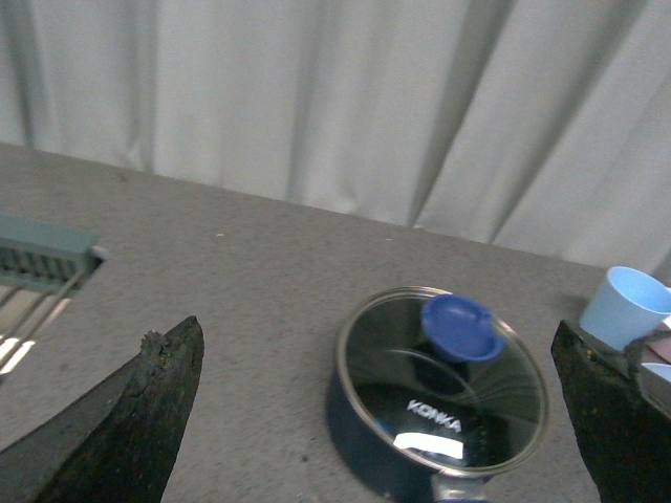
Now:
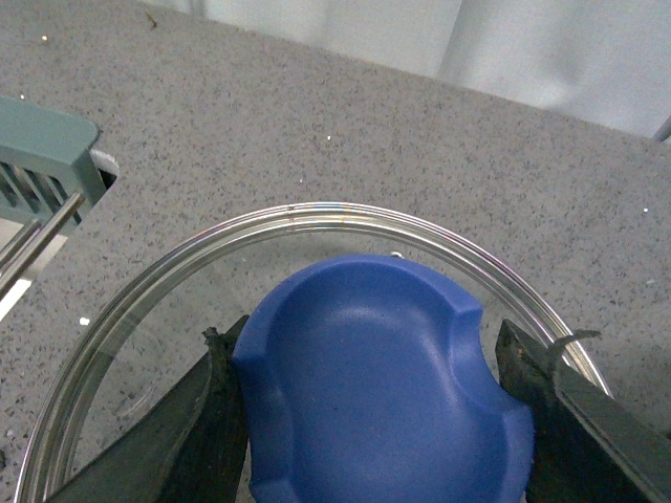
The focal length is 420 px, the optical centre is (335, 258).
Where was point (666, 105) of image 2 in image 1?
[402, 209]
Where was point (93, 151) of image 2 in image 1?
[93, 246]
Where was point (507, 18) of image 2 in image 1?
[315, 170]
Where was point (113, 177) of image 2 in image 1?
[102, 260]
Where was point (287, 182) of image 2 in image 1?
[195, 257]
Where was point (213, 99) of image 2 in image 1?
[157, 218]
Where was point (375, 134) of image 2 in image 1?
[246, 232]
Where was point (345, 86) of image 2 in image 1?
[232, 207]
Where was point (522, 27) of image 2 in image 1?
[323, 175]
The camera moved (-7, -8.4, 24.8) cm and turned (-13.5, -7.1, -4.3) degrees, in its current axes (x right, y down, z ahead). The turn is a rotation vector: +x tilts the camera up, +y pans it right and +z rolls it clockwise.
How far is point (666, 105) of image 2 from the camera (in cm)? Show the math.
In image 1: (402, 209)
Lens distortion: small
Without the rotation = (402, 209) rotated by (13.5, 7.1, 4.3) degrees = (470, 109)
Shift in x = 470 - 666 = -196 px
Pixels from centre = 470 - 335 = 135 px
Depth = (focal length × move right - pixels from centre × move ahead) / shift = (420 × (-7) - 135 × 24.8) / (-196) = (-2940 - 3348) / (-196) = -6288 / (-196) = 32.1 cm
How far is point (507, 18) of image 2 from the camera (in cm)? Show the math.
In image 1: (315, 170)
Lens distortion: small
Without the rotation = (315, 170) rotated by (13.5, 7.1, 4.3) degrees = (379, 59)
Shift in x = 379 - 507 = -128 px
Pixels from centre = 379 - 335 = 44 px
Depth = (focal length × move right - pixels from centre × move ahead) / shift = (420 × (-7) - 44 × 24.8) / (-128) = (-2940 - 1091.2) / (-128) = -4031.2 / (-128) = 31.5 cm
